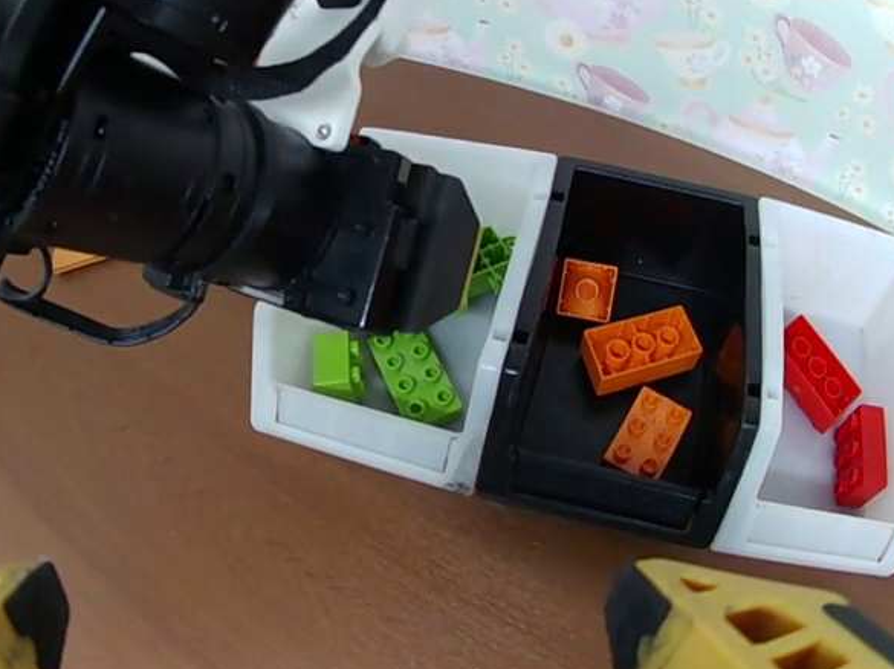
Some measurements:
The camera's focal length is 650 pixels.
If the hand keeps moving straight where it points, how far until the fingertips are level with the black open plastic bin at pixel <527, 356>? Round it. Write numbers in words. seven inches
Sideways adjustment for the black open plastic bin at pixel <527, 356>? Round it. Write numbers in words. three inches to the right
